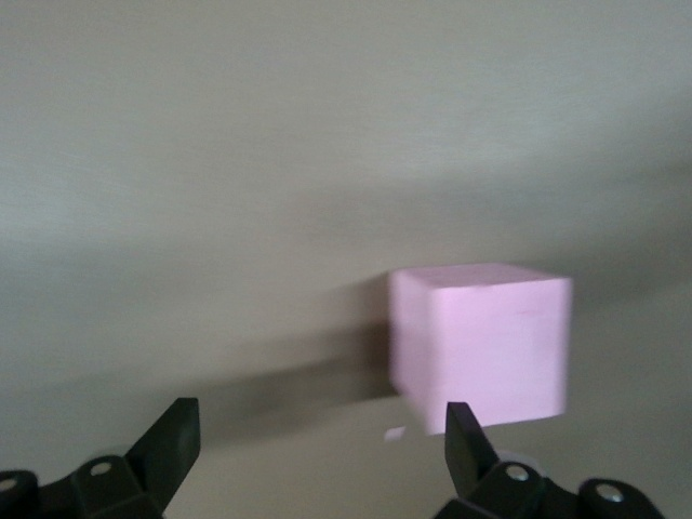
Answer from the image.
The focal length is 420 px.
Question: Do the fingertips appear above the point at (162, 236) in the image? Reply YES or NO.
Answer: NO

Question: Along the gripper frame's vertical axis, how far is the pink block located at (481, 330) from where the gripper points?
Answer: up 0.035 metres

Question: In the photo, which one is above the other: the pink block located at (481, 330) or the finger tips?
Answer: the pink block located at (481, 330)

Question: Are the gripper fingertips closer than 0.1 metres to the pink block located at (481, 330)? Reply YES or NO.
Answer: YES

